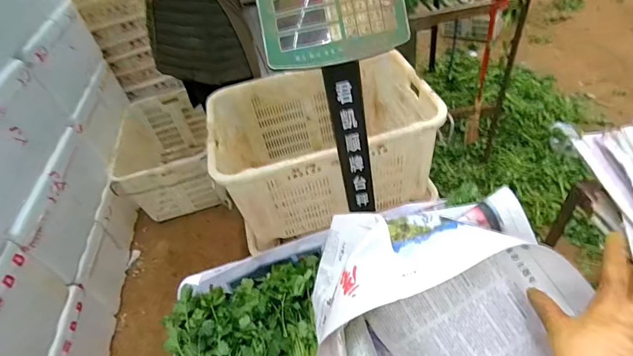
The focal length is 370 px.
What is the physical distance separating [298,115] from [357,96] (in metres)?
0.73

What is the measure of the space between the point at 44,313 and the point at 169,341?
2.604ft

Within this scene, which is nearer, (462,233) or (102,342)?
(462,233)

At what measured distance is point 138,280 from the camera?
1.57m

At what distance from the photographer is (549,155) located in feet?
5.79

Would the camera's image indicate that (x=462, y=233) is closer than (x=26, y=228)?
Yes

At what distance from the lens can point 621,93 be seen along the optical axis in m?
2.27

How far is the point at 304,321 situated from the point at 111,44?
2040 mm

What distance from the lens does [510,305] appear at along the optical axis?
497mm

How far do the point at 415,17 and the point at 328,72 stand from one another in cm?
90.3

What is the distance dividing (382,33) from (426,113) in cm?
59.2

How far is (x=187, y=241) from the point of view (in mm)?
1735

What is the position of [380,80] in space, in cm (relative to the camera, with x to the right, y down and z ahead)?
(24.9, -37.9, 142.3)

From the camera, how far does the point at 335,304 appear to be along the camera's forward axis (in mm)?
462

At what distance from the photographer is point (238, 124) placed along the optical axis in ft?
4.41

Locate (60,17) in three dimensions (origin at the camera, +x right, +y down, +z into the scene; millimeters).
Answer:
(-1118, -699, 1602)

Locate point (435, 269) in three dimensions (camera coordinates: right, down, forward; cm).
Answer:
(14.9, 11.5, 46.1)

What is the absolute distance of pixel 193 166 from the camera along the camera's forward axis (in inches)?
66.87

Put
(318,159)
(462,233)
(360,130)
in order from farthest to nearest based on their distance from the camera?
(318,159)
(360,130)
(462,233)

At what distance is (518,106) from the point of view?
6.288 feet

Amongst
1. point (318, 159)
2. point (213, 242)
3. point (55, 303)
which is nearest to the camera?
point (318, 159)

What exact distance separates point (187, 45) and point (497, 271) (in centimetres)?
124.3

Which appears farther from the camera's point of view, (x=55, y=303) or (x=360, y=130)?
(x=55, y=303)
